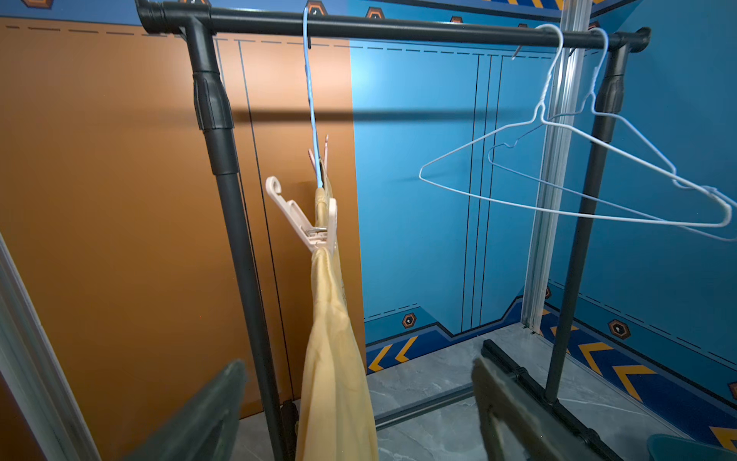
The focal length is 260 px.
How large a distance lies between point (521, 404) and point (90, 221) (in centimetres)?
62.1

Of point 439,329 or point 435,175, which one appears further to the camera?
point 439,329

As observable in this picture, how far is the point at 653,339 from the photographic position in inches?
24.79

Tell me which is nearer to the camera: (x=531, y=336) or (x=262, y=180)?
(x=262, y=180)

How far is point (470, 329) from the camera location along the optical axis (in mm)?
849

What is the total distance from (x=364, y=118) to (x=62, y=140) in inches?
19.82

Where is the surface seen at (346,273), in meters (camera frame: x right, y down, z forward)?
(-0.055, 0.097, 0.630)

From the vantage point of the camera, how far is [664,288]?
0.599m

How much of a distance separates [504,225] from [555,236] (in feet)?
0.550

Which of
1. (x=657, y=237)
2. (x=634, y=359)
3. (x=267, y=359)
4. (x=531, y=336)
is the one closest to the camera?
(x=267, y=359)

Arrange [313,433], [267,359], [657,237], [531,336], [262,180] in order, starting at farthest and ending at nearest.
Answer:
1. [531,336]
2. [657,237]
3. [262,180]
4. [267,359]
5. [313,433]

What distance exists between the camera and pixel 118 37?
1.244 feet

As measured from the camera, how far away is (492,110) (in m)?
0.670

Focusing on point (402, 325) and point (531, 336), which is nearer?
point (402, 325)

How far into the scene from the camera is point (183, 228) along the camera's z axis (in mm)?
474

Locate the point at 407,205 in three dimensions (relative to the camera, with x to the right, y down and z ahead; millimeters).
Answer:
(95, -58, 647)

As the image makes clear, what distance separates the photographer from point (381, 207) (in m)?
0.621

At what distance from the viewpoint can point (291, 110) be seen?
1.625 ft

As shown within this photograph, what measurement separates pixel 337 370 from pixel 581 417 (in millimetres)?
733

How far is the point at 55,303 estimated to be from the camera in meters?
0.431

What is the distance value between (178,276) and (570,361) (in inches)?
38.85

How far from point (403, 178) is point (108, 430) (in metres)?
0.796

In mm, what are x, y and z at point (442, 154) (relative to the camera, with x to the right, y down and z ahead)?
(183, -178, 647)
